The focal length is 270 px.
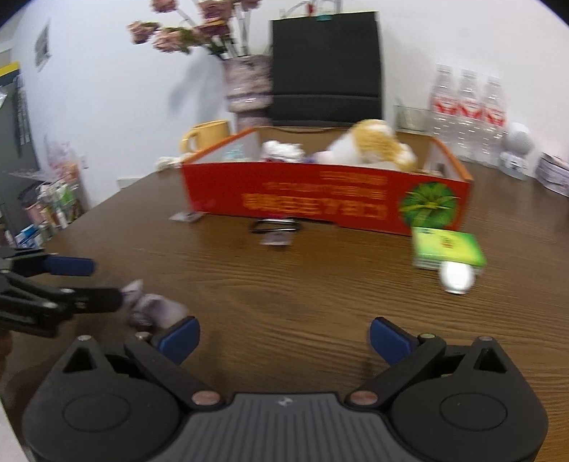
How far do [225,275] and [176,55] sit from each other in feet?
2.922

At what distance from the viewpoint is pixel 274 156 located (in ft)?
1.288

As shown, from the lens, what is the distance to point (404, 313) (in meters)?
0.179

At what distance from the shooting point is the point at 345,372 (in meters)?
0.145

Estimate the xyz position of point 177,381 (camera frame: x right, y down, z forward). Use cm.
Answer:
(-2.8, 3.8, 5.8)

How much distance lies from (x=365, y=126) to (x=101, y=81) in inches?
50.83

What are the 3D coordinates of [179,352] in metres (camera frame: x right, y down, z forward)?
(-0.044, 0.049, 0.097)

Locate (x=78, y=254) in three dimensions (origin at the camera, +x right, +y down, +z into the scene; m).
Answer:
(-0.290, 0.025, 0.297)

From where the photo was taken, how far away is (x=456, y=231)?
23.8cm

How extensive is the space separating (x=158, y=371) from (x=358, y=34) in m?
0.621

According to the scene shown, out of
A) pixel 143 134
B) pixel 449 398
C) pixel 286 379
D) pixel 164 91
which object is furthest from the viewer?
pixel 143 134

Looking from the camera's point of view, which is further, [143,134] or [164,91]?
[143,134]

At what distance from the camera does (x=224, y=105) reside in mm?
777

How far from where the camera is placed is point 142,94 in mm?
875

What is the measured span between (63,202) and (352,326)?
5.948 ft

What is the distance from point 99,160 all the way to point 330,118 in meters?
1.311

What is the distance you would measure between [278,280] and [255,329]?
5.4cm

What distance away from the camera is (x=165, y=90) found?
829 millimetres

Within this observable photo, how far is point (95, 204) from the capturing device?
1.450 metres

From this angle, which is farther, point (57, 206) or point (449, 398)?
point (57, 206)

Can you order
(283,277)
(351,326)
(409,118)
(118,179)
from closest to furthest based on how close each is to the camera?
1. (351,326)
2. (283,277)
3. (409,118)
4. (118,179)

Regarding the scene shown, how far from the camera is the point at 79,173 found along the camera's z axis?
1.376 meters

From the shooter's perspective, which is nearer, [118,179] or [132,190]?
[132,190]
